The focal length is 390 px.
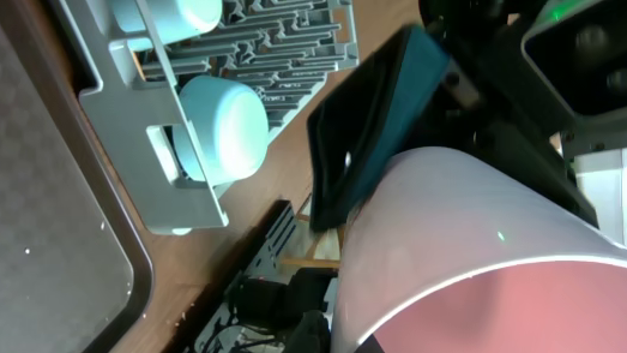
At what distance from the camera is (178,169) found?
372mm

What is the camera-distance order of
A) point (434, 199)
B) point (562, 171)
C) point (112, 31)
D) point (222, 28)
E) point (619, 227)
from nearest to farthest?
point (434, 199), point (562, 171), point (619, 227), point (112, 31), point (222, 28)

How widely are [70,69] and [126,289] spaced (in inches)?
8.31

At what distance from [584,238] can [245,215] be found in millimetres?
540

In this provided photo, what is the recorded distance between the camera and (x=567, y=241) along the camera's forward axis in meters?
0.066

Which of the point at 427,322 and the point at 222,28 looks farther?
the point at 222,28

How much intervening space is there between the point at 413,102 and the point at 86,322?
360mm

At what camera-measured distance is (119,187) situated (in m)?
0.381

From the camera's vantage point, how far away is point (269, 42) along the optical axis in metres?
0.605

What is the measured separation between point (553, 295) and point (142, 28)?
30.9 cm

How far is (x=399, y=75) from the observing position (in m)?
0.132

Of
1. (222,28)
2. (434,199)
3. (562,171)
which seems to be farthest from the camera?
(222,28)

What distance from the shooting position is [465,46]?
15.6cm

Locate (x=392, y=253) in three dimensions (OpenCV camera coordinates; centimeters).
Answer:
(1.6, 1.6, 7.8)

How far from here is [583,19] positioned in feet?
0.394

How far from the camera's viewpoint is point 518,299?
4.49 inches

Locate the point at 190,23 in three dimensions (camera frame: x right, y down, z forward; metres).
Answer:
(-0.099, -0.123, 0.321)

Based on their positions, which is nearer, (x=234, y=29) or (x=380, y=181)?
(x=380, y=181)

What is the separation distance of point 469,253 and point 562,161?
129 mm

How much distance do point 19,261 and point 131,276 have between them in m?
0.109

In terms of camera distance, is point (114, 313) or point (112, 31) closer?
point (112, 31)

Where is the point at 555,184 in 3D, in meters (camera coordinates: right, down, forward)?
(0.098, 0.003, 0.153)

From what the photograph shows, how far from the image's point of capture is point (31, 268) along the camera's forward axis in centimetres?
30.7
